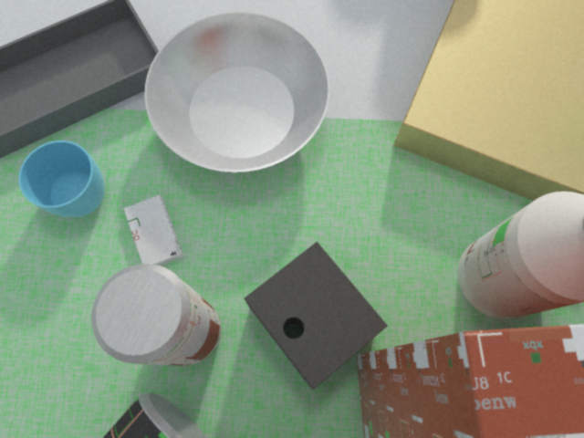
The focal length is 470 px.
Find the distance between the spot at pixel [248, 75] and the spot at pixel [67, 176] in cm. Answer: 18.7 centimeters
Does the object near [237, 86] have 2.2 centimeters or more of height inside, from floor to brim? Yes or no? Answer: Yes
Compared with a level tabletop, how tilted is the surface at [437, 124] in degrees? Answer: 0 deg
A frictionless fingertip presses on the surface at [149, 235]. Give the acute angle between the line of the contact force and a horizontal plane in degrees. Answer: 90 deg
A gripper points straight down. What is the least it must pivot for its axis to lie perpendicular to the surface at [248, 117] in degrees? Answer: 0 deg
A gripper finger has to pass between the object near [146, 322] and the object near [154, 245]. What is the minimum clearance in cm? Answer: 3.3 centimeters
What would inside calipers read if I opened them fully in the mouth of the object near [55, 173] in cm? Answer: 5.5 centimeters
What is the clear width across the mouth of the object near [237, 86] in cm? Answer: 15.2 centimeters
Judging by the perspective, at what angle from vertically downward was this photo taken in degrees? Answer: 18 deg
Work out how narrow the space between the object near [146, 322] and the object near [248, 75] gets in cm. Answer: 9.6 centimeters
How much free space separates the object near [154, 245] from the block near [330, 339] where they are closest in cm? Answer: 7.0 centimeters
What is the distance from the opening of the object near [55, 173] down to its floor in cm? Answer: 3.9 centimeters
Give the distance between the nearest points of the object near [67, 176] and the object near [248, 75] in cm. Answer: 5.5 centimeters
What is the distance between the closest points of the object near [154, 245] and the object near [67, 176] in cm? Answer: 2.1 centimeters
